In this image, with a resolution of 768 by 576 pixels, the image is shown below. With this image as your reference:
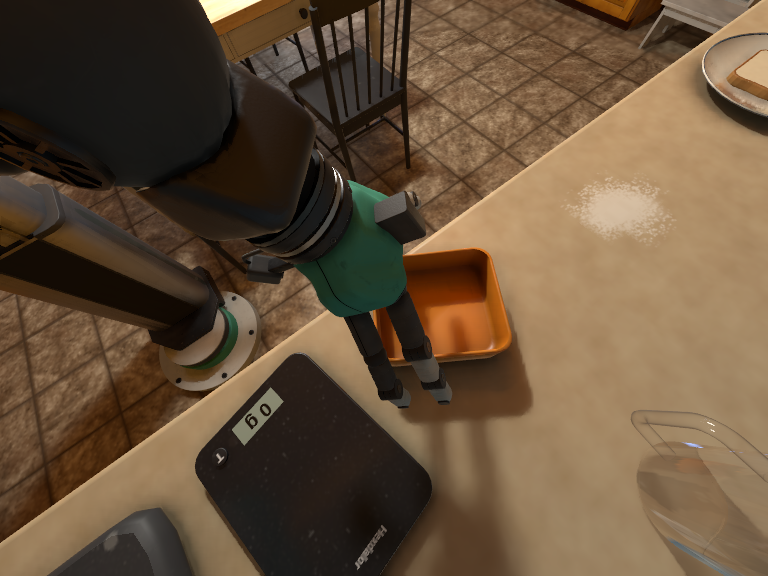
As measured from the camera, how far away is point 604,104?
171.2 centimetres

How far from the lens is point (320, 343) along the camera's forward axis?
358 millimetres

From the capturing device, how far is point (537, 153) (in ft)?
5.278

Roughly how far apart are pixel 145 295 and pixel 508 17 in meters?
3.099

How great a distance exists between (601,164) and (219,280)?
5.313 ft

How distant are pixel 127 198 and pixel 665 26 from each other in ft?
12.614

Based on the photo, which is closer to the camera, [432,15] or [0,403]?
[0,403]

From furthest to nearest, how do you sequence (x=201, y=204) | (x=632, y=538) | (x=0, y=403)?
(x=0, y=403) → (x=632, y=538) → (x=201, y=204)

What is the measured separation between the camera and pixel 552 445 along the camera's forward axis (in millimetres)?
294

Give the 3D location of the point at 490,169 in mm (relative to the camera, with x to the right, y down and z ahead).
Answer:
(627, -698, 1593)

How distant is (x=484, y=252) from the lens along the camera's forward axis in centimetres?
33.3

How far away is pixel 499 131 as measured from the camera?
1701 millimetres

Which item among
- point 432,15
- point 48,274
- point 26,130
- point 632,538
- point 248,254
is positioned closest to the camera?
point 26,130

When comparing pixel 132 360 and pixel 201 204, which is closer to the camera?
pixel 201 204

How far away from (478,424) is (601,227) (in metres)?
0.325

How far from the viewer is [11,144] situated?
68 mm

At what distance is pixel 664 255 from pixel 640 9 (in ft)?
9.130

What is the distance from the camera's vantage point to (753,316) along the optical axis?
32.6cm

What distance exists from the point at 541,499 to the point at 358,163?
1768mm

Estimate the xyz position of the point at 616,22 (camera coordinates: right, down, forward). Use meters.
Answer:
(1.699, -1.941, 1.977)

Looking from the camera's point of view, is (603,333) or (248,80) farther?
(603,333)

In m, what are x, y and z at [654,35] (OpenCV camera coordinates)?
(1.921, -1.793, 1.921)

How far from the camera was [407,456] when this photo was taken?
286 millimetres
